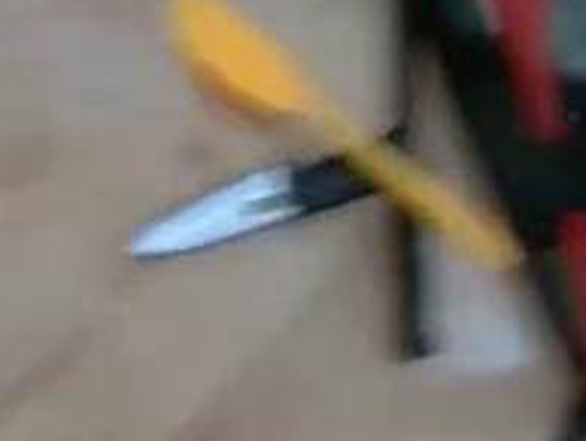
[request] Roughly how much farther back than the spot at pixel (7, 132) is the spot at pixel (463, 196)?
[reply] around 9.1 in
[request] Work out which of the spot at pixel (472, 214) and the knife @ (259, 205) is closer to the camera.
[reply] the knife @ (259, 205)
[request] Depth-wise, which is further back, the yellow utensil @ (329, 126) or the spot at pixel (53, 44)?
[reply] the yellow utensil @ (329, 126)
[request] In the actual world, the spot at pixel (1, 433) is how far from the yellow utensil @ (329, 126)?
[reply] around 8.5 in
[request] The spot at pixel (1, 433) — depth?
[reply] around 11.0 in
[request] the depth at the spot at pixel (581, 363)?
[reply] around 24.2 in
